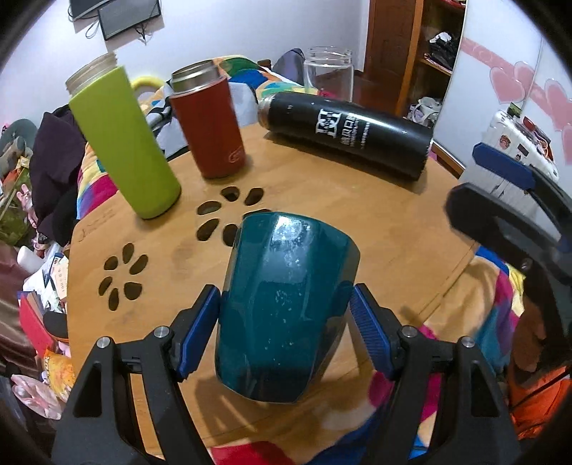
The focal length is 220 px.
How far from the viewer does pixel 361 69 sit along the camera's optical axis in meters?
1.932

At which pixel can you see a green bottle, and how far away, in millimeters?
(125,143), 147 millimeters

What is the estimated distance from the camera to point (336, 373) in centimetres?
12.1

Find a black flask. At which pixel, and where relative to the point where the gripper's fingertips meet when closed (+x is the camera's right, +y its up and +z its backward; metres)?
(346, 132), offset (0.062, 0.137, -0.074)

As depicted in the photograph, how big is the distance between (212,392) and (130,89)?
0.257m

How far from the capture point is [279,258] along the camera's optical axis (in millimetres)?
94

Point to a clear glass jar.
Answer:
(329, 71)

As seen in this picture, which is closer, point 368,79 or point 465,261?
point 465,261

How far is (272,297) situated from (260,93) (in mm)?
661

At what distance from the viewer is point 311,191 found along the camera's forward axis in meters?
0.215

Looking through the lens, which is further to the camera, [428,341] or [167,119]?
[167,119]

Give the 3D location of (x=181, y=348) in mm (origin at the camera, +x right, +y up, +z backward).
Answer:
(-38, -42, -65)

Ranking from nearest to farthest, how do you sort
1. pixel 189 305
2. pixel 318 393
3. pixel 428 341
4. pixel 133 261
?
pixel 428 341
pixel 318 393
pixel 189 305
pixel 133 261

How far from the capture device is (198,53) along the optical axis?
111.9 cm

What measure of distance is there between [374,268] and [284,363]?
0.110 metres

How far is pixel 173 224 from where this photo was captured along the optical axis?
8.18 inches

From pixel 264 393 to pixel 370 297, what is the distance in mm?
69

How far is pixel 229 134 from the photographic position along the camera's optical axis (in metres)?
0.205

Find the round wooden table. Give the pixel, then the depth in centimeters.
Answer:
(322, 192), 21.4 centimeters

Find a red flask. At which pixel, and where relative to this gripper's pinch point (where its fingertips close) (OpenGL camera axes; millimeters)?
(211, 122), offset (-72, 139, -53)

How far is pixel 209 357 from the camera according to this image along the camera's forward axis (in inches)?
5.24

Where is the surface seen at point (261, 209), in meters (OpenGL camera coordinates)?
(-0.023, 0.020, -0.207)

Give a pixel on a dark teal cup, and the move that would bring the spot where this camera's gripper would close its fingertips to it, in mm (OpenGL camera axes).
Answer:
(286, 296), offset (0, 8, 42)
